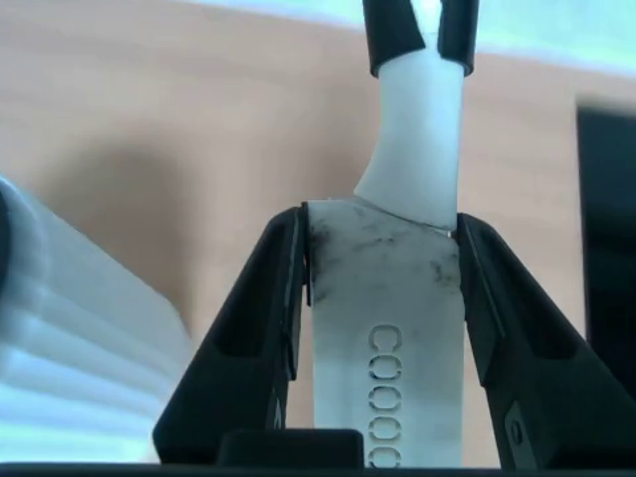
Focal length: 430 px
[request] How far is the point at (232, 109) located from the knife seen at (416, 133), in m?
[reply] It's about 0.424 m.
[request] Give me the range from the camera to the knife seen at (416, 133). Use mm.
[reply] 125 mm from the camera.
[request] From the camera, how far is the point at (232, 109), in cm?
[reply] Its depth is about 51.1 cm.
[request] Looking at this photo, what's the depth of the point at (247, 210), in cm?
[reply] The point at (247, 210) sits about 44.8 cm away.
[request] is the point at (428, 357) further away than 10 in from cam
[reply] No
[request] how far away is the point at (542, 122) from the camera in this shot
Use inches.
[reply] The depth is 19.5 in.
